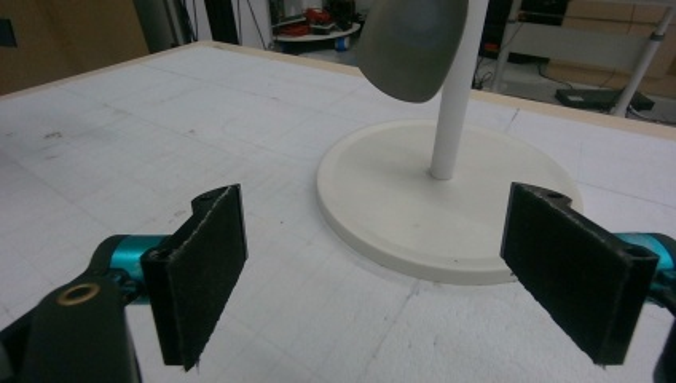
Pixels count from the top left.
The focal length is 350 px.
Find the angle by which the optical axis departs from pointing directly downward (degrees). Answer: 53
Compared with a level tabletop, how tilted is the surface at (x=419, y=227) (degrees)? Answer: 1
